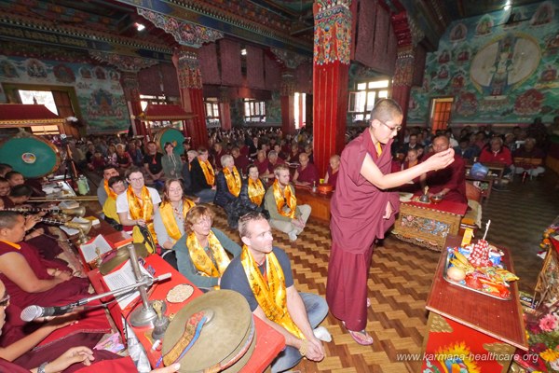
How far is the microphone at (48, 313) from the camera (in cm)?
92.8
